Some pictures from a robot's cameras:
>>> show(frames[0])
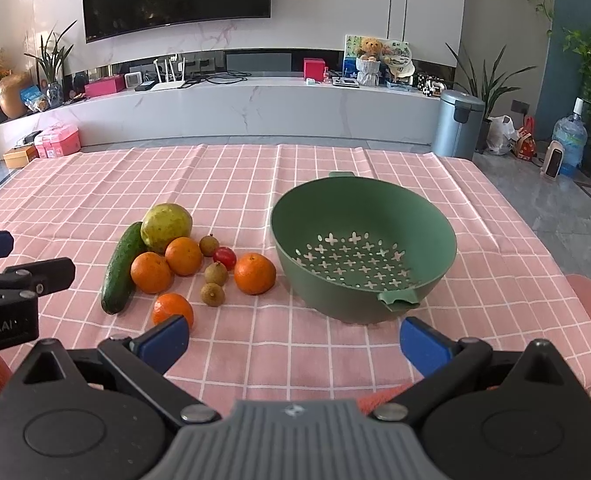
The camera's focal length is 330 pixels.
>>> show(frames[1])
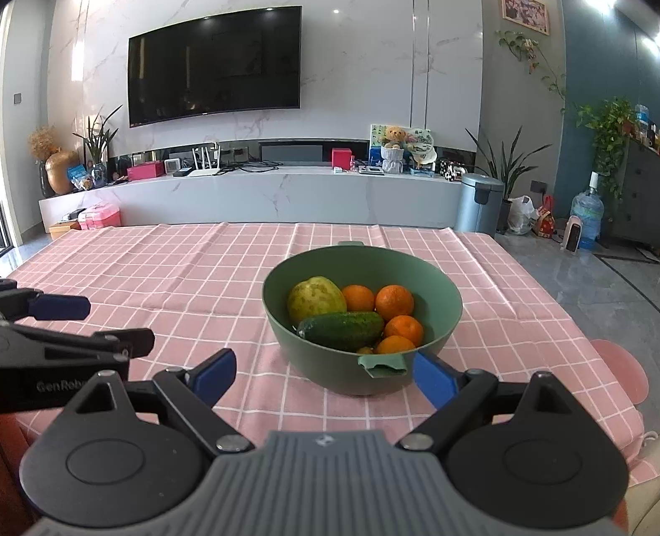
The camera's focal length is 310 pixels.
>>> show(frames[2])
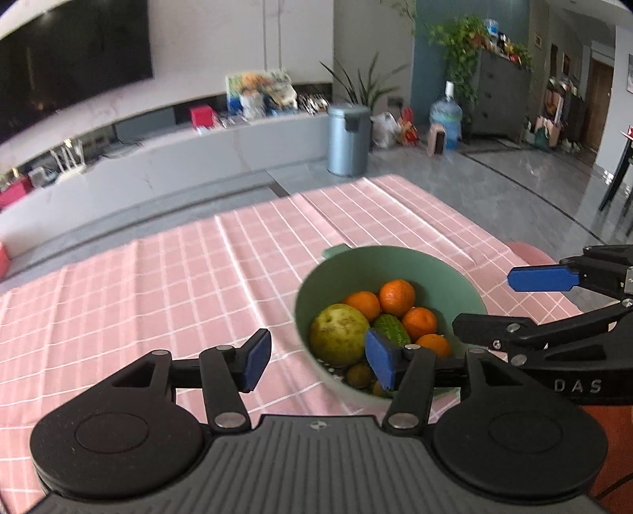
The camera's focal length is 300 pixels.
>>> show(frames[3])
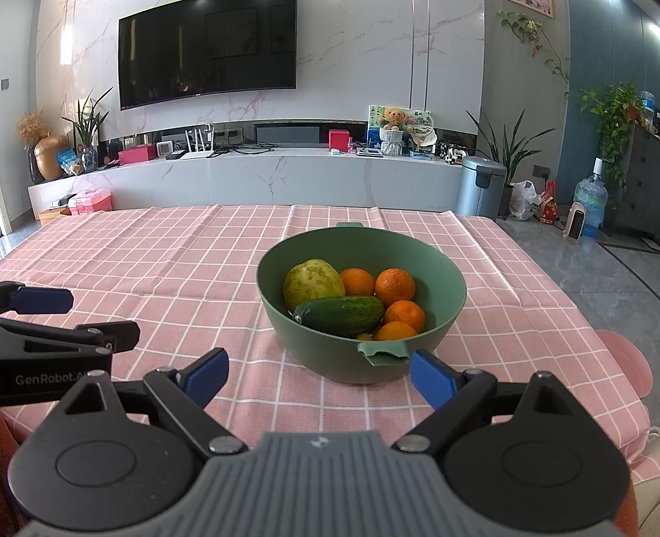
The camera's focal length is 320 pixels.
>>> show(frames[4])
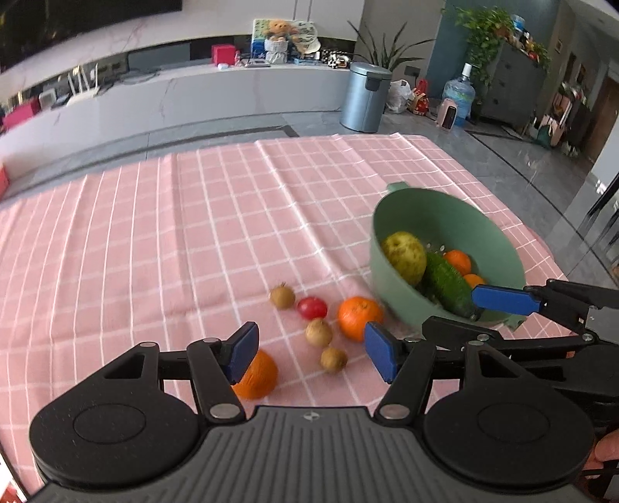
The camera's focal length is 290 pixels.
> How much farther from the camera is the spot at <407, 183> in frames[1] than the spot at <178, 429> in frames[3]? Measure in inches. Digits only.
66.9
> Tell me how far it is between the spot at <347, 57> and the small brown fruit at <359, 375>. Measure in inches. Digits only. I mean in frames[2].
84.8
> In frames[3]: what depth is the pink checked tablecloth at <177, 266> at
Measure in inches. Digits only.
17.5
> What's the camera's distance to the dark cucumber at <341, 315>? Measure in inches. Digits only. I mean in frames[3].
9.8
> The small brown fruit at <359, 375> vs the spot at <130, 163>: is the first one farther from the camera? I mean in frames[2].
No.
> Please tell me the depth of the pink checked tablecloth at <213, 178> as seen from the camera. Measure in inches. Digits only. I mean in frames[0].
22.3
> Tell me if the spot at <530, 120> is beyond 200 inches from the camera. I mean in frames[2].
No.
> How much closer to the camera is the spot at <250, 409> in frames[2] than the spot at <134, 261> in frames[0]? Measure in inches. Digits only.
2.6
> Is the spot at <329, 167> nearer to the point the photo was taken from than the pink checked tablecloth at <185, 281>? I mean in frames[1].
No.
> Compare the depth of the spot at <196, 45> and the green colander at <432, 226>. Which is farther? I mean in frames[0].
spot at <196, 45>
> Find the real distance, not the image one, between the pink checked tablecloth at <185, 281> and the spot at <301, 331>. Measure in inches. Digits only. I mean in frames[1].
12.1
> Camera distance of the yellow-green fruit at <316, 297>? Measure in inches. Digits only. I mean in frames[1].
12.4
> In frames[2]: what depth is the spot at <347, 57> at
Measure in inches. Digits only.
67.9
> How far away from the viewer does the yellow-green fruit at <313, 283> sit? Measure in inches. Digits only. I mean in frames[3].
12.1
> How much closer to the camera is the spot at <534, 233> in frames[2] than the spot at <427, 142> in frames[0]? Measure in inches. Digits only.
21.5
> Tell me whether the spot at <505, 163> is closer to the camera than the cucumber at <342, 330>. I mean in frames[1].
No.
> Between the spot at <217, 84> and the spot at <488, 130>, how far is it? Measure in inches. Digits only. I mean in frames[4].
97.4
